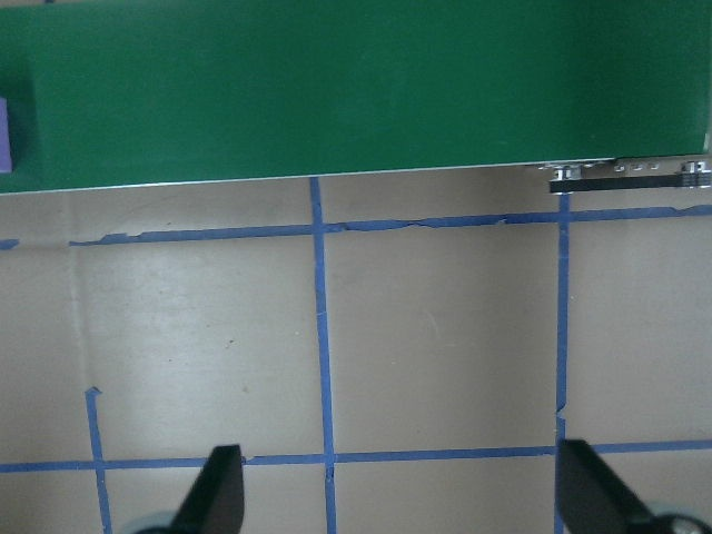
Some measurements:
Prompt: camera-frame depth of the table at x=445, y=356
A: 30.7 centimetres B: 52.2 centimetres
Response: B

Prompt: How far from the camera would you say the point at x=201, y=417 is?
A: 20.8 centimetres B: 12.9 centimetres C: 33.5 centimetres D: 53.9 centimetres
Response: D

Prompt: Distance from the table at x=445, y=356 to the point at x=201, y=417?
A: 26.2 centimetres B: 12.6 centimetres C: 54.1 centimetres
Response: A

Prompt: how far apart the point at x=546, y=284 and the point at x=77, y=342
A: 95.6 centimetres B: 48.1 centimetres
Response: B

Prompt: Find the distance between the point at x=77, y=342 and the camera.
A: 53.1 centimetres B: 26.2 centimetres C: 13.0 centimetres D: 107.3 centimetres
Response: A

